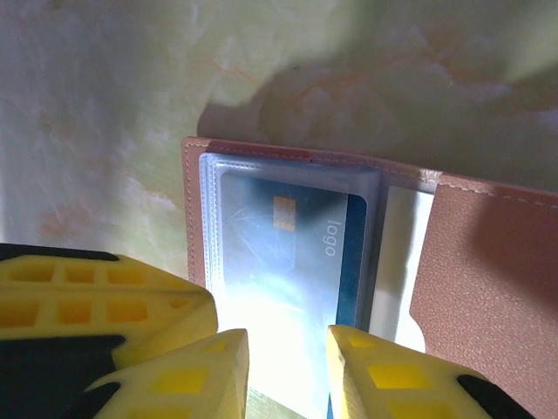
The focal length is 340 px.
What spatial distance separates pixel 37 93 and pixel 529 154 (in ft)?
0.78

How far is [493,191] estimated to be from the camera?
0.09 meters

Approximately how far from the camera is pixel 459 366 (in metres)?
0.07

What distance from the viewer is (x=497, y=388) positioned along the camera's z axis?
0.194ft

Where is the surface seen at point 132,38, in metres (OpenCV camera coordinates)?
(-0.064, -0.074, 0.145)

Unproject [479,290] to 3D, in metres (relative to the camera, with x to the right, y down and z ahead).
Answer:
(0.056, 0.023, 0.095)

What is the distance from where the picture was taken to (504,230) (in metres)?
0.09

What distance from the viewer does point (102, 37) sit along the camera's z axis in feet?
0.51

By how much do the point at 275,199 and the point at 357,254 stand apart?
3.1 centimetres

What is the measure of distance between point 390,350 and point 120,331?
2.47 inches

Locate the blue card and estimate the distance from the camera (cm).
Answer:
[289,236], 11.0 cm

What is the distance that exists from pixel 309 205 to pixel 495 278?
55mm

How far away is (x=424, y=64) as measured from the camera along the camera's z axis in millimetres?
93

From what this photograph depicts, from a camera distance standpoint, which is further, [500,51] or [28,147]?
[28,147]

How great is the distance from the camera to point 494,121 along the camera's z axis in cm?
8.9

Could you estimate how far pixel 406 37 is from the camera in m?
0.09

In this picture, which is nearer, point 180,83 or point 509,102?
point 509,102
